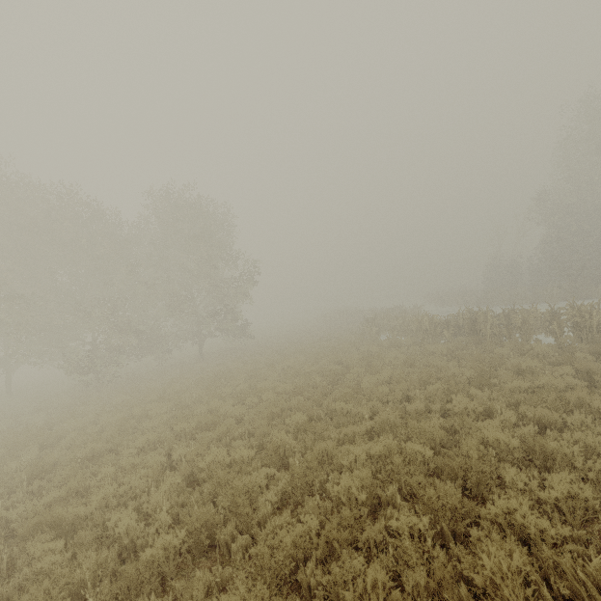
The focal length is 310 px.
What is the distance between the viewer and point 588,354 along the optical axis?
33.5 feet

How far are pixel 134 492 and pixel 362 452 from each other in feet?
16.7

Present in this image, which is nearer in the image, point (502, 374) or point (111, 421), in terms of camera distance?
point (502, 374)

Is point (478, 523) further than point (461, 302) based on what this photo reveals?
No

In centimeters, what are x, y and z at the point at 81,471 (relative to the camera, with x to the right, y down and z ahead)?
(-581, 454, 819)

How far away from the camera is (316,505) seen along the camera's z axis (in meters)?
5.39

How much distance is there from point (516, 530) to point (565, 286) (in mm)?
31369

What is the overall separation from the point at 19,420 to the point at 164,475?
1344 cm

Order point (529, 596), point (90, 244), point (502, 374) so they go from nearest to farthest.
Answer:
point (529, 596)
point (502, 374)
point (90, 244)

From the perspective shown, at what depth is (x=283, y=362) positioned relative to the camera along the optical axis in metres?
18.2

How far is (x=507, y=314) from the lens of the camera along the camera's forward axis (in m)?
16.7

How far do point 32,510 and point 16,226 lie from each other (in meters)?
19.0

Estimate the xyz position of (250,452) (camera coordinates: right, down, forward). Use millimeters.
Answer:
(-1187, 3608, 7304)

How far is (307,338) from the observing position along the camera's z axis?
28171 mm

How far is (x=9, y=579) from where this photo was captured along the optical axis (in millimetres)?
5251

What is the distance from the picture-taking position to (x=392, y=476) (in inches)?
224

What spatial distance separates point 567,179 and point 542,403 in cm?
3399

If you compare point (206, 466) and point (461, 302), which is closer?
point (206, 466)

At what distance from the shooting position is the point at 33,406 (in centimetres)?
1656

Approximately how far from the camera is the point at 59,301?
20.5 metres

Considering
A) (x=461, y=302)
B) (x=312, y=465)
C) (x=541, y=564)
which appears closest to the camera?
(x=541, y=564)

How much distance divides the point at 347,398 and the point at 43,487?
846cm

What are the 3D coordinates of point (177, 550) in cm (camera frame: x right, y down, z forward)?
(-201, 408, 504)
